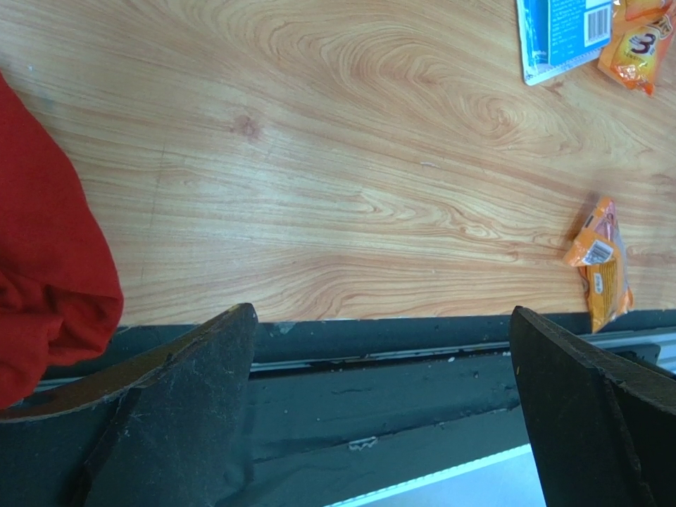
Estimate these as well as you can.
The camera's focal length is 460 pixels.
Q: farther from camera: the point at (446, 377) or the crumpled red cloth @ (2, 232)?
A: point at (446, 377)
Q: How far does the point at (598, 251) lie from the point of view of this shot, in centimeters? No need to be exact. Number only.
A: 41
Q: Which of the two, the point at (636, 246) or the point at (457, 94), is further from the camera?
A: point at (636, 246)
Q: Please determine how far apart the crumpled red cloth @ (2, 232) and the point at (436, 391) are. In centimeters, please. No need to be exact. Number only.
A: 32
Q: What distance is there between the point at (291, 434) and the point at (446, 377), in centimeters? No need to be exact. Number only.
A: 15
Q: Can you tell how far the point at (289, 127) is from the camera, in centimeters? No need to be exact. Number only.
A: 27
